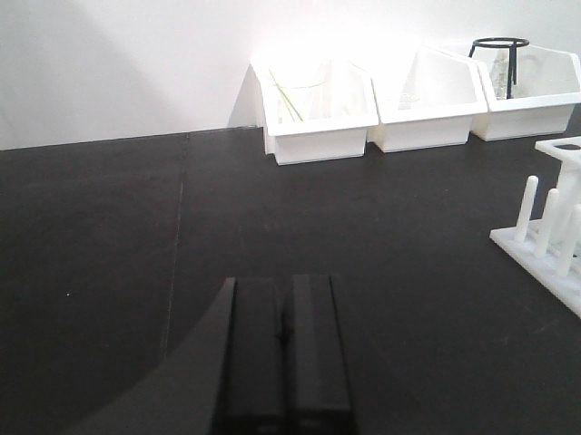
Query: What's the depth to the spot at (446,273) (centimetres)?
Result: 41.0 centimetres
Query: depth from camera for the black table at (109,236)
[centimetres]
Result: 50.8 centimetres
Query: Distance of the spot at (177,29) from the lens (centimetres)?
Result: 75.6 centimetres
